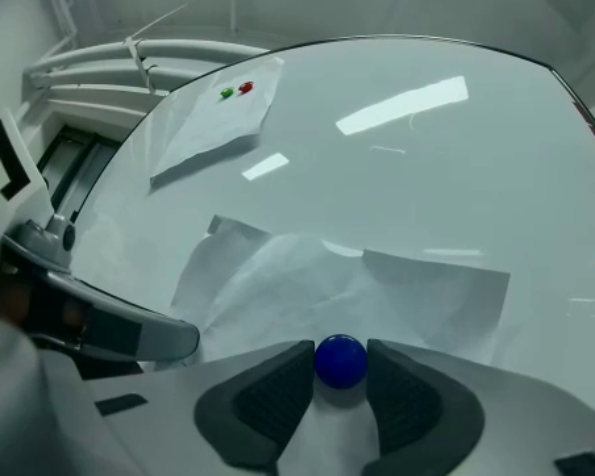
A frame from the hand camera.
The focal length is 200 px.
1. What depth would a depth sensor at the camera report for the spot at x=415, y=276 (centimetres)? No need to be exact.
Approx. 10 cm
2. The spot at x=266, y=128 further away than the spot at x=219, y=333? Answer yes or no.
Yes
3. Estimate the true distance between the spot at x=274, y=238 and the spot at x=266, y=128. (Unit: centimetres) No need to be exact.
Approx. 16 cm
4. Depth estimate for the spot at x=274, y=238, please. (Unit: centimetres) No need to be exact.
Approx. 15 cm
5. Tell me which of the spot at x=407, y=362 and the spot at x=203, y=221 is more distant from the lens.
The spot at x=203, y=221
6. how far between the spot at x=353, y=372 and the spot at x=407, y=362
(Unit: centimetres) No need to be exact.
Approx. 4 cm
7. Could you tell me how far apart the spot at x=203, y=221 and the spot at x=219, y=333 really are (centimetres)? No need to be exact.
Approx. 11 cm
